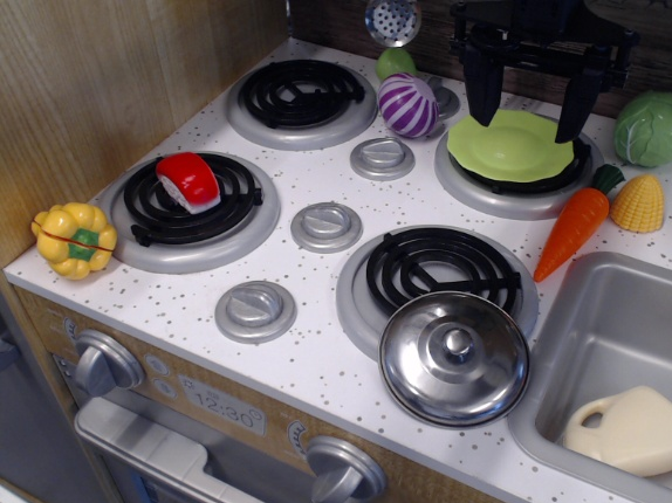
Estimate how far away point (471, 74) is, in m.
0.408
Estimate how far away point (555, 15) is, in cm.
36.5
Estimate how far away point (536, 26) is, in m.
0.374
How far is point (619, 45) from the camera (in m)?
0.367
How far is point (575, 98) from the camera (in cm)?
39.0
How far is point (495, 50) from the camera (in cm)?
40.1
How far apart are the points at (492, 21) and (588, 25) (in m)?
0.050
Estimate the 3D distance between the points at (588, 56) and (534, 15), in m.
0.037
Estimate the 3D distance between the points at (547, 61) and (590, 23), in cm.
2.9
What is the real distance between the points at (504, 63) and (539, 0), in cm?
4.7
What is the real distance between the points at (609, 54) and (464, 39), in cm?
8.1
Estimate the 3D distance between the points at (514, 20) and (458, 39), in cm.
4.1
